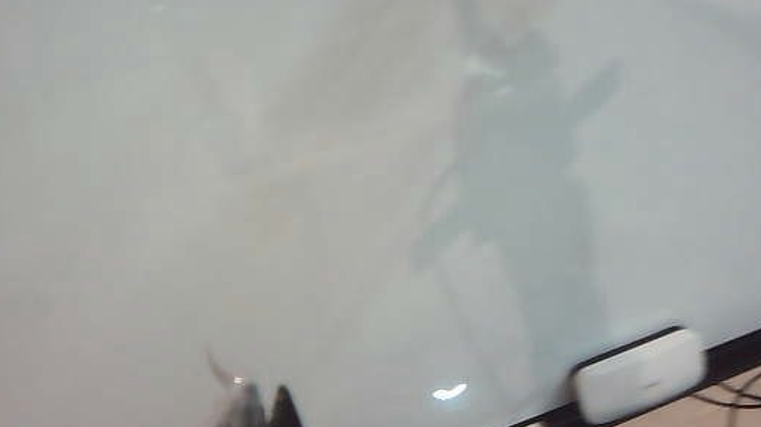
Along its longest axis, the box measures 0.140 metres.
A gripper closing on the box needs an opening of about 0.065 metres.
The whiteboard at (140, 80) and the box at (641, 375) are 0.540 metres apart.
